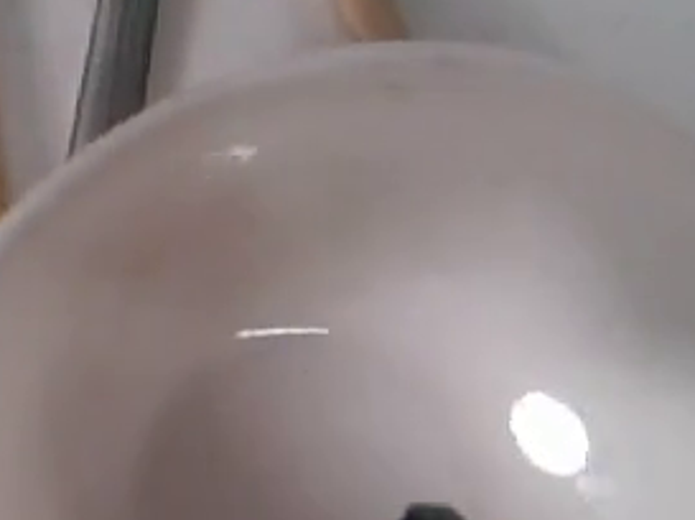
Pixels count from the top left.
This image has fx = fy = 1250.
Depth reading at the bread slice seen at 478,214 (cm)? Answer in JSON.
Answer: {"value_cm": null}
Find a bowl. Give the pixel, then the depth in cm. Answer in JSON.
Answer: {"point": [449, 345], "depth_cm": 17.0}
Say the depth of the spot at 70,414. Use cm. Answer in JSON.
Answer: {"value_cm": 14.6}
